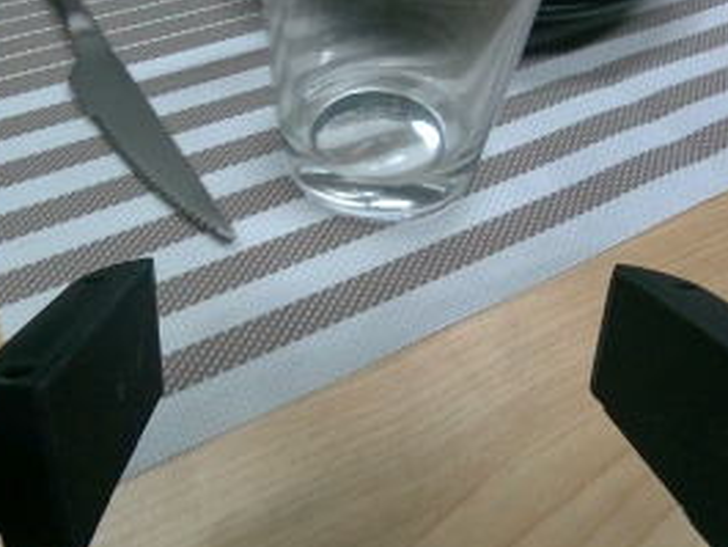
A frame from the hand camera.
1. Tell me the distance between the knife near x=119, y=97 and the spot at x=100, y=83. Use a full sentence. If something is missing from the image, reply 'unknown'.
The knife near x=119, y=97 and the spot at x=100, y=83 sit about 1.1 cm from each other.
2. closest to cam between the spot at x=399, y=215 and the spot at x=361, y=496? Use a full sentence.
Of the spot at x=361, y=496 and the spot at x=399, y=215, the one nearer the lens is the spot at x=361, y=496.
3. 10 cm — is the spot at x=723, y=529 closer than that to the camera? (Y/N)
Y
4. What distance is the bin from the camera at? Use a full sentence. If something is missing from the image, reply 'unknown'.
unknown
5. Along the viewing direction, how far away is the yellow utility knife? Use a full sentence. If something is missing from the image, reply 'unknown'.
unknown
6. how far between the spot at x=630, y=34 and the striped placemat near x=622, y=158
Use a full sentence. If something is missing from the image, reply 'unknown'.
The distance separating the spot at x=630, y=34 and the striped placemat near x=622, y=158 is roughly 8.0 cm.
